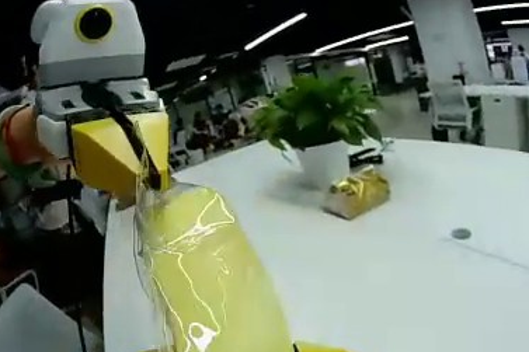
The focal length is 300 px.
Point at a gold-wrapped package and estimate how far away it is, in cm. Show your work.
Position in the image: (358, 191)
Edges: (346, 176), (364, 212)
Apparent size = sqrt((364 - 346)^2 + (212 - 176)^2) = 40 px
Physical size: about 8.4 cm
Distance from the camera = focal length * physical size / apparent size = 300 * 8.4 / 40 = 63.0 cm
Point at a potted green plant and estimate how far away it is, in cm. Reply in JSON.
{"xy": [317, 124], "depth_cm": 70.7}
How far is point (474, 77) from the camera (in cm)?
333.3
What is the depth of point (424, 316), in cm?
29.9
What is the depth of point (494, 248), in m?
0.340
